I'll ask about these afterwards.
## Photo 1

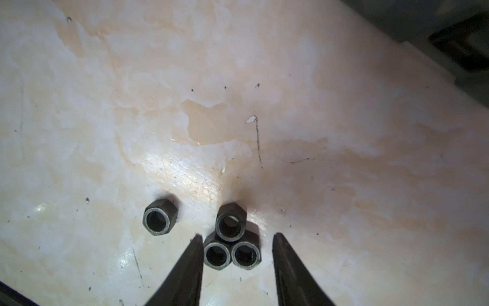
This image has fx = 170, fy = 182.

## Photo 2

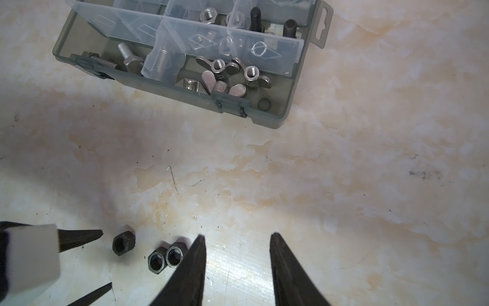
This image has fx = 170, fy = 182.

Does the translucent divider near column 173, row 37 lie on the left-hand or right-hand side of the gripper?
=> left
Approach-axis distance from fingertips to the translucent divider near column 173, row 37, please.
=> around 16.9 centimetres
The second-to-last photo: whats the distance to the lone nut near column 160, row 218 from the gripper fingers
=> around 6.5 centimetres
